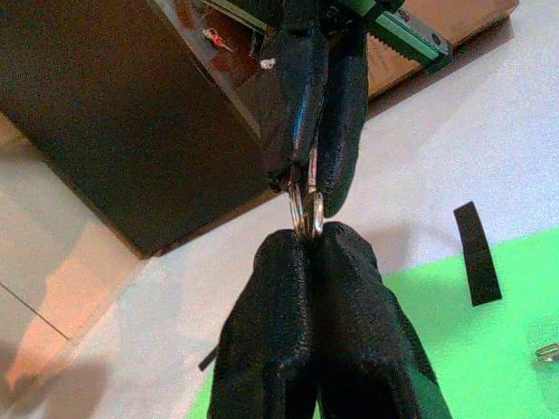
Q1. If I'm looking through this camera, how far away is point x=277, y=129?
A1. 96 mm

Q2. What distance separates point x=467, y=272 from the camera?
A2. 257 mm

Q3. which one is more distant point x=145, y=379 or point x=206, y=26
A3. point x=206, y=26

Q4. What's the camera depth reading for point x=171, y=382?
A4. 389 mm

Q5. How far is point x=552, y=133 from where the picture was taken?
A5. 325 mm

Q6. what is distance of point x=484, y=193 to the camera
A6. 315 mm

